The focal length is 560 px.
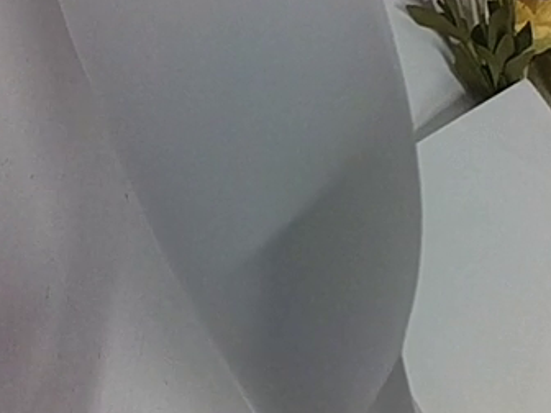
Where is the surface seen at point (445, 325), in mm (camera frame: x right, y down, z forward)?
(81, 58, 257)

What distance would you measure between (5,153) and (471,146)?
0.745 ft

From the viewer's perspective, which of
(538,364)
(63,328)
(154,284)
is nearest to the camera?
(63,328)

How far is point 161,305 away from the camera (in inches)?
7.64

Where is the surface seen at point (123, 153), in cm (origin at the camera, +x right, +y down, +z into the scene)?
(-5.6, -1.9, 20.1)

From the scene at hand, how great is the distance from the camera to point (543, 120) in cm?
31.3

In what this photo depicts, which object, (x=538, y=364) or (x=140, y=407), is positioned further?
(x=538, y=364)

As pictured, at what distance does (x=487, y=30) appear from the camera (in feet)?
1.01

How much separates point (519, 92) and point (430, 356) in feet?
0.55

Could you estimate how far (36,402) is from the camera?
163mm

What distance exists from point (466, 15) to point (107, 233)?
24.8 cm

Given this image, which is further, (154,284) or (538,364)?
(538,364)

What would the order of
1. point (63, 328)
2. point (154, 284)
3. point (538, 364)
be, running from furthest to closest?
1. point (538, 364)
2. point (154, 284)
3. point (63, 328)

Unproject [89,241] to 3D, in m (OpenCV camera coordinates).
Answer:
(-0.064, 0.012, 0.186)

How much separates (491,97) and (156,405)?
245 mm

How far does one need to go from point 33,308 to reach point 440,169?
0.20 m

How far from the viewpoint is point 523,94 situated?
1.013ft

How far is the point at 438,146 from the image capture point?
27.9 cm

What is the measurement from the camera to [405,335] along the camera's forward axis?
245mm

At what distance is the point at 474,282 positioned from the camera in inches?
10.71

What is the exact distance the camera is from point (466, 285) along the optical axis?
0.27 metres

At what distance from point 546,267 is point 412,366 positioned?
125 millimetres
